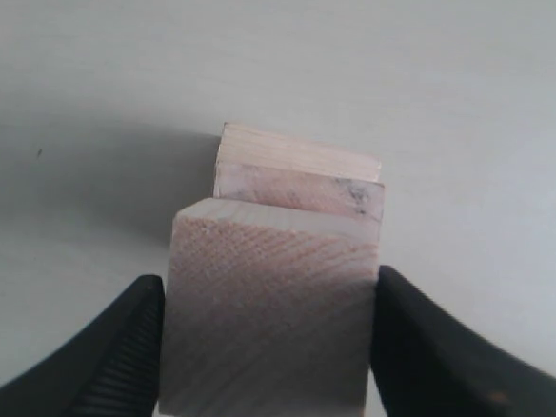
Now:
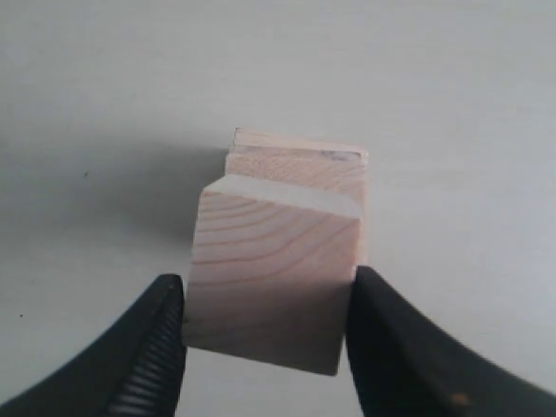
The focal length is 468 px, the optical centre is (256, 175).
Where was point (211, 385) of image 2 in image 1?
hidden
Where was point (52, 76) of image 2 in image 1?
[8, 32]
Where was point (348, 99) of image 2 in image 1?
[359, 88]
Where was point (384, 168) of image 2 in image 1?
[392, 171]
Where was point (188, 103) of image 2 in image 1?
[172, 78]
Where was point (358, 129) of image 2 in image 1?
[367, 125]
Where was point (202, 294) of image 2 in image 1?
moved
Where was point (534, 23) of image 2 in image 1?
out of view
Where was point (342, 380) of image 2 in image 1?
hidden
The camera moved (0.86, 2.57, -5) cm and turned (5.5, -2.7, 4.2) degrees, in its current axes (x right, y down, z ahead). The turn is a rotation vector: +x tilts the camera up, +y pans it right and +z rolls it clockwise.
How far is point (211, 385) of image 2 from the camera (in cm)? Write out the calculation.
In image 1: hidden, so can't triangulate
Estimated depth ≈ 33.9 cm
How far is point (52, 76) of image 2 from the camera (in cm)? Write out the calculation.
In image 1: (8, 32)
Lens distortion: small
With the camera's turn undone = (8, 32) rotated by (-5.5, 2.7, -4.2) degrees = (33, 99)
Parallax in y = 99 − 76 = 23 px
Pixels from centre = 99 − 175 = -76 px
Depth = (focal length × move down − pixels from centre × move ahead) ÷ parallax = (468 × 2.57 − (-76) × (-5)) ÷ 23 = (1202.76 − 380) ÷ 23 = 822.76 ÷ 23 = 35.8 cm
